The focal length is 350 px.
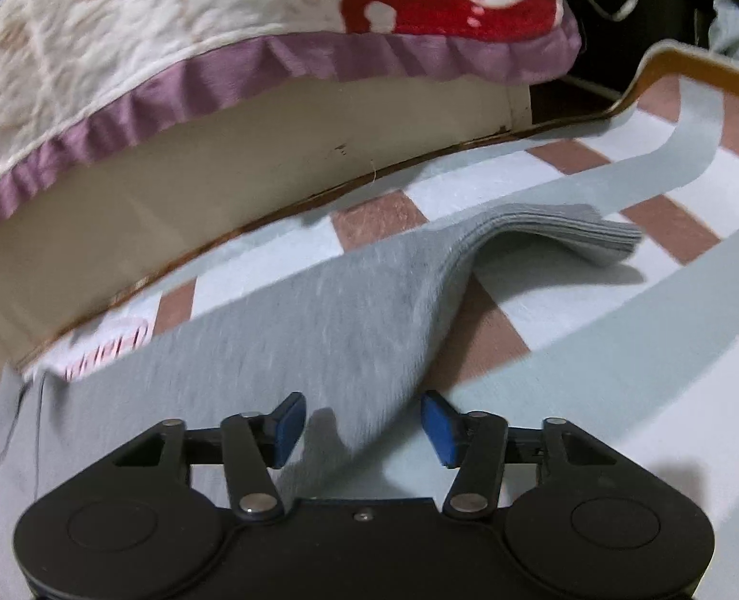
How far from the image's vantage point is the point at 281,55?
0.220 metres

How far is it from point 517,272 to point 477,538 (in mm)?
185

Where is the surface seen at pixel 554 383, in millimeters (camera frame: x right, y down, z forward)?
(89, 39, 150)

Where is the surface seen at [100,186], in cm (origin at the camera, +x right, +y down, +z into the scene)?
(-27.3, -12.0, 27.1)

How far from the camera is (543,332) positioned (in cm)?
17.2

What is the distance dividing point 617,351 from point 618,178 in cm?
19.3

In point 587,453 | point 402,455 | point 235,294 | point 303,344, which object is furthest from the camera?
point 235,294

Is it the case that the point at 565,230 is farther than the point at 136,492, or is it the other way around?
the point at 565,230

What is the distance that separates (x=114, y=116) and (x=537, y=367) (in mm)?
365

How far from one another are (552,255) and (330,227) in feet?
0.603

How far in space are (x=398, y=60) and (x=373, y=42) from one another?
0.091ft

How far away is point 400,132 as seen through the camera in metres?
0.329

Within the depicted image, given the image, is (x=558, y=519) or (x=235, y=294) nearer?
(x=558, y=519)

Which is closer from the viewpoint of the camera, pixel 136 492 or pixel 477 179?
pixel 136 492

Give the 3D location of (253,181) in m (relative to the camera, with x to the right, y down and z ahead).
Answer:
(-0.114, -0.119, 0.324)

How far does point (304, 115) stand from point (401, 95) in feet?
0.313

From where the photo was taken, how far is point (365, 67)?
25.7 cm

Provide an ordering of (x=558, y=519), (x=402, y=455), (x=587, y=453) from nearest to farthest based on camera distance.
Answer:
(x=558, y=519), (x=587, y=453), (x=402, y=455)

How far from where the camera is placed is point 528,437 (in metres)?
0.086

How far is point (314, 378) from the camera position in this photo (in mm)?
173

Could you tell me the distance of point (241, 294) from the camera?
0.267 meters

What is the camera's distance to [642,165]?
25.0 centimetres

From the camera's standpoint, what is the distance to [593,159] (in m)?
0.278
